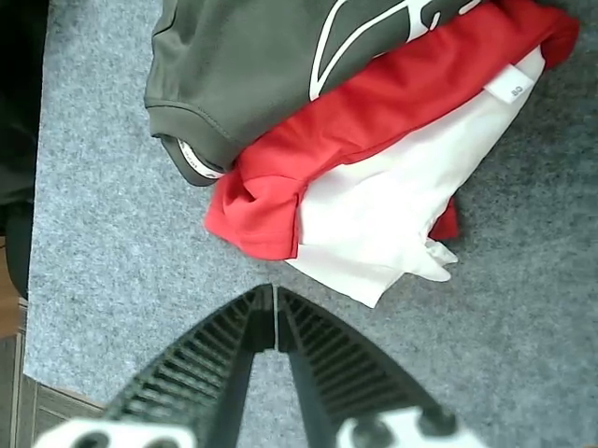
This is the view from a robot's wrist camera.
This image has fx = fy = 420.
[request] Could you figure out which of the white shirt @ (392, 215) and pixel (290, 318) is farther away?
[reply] the white shirt @ (392, 215)
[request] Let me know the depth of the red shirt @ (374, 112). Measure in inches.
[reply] ~8.4 in
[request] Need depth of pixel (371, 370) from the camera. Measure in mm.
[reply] ~93 mm
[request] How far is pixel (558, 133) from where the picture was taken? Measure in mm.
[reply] ~237 mm
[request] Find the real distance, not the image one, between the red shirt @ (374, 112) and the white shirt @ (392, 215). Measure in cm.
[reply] ~5.4 cm
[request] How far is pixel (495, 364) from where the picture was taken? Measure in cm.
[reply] ~25.7 cm
